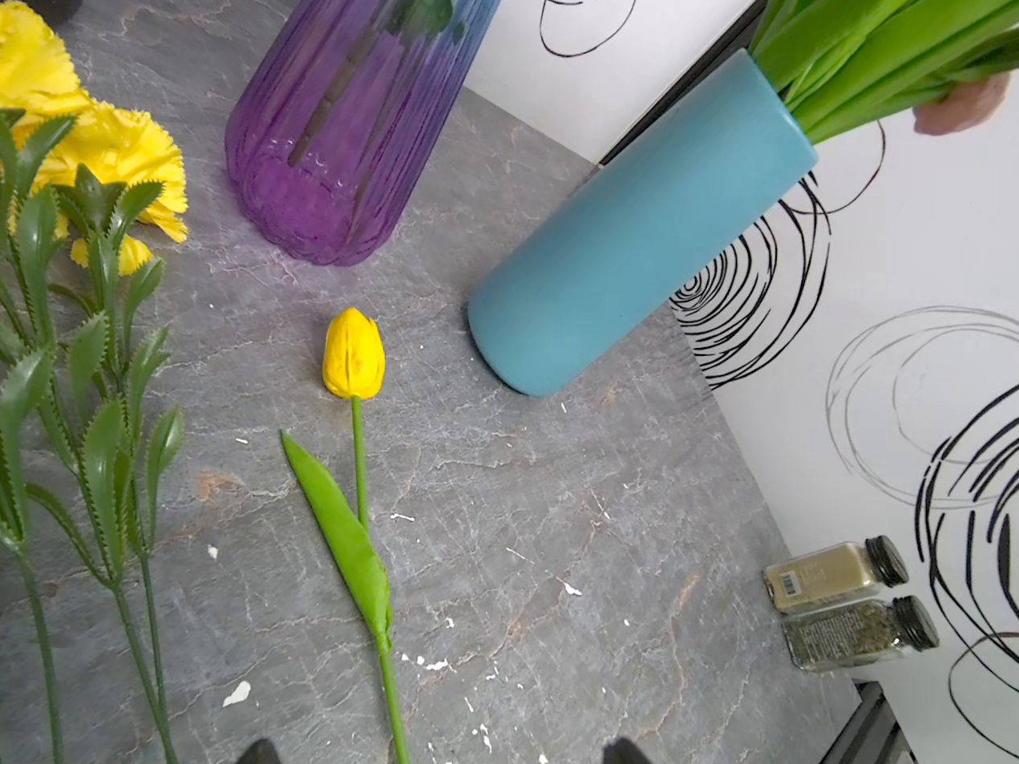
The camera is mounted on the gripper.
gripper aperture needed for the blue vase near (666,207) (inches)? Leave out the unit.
3.2

